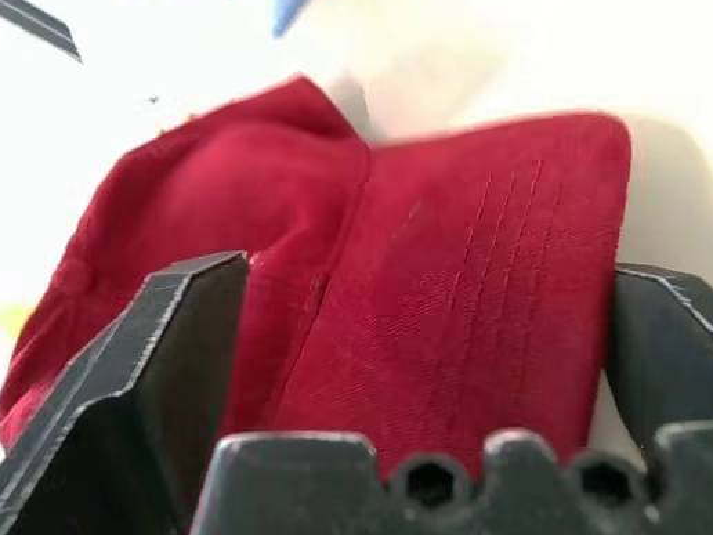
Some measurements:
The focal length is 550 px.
1. Work out how far the spot at <594, 205> is from the camera's viewpoint.
The spot at <594, 205> sits about 100 mm away.
2. Which would the camera see as farther away: the spot at <242, 216> or the spot at <176, 297>?
It's the spot at <242, 216>.
3. How far does the camera sit from the spot at <364, 166>?
Roughly 176 mm.
4. Please report the distance between the lens and the spot at <129, 158>.
205 mm from the camera.
5. how far away is the spot at <549, 385> from the camera in this shot
I'd estimate 90 mm.
6. What depth does the camera see the spot at <177, 192> at?
It's about 203 mm away.
7. How much is the distance from the spot at <129, 158> to the spot at <549, 385>?
About 175 mm, straight-line.
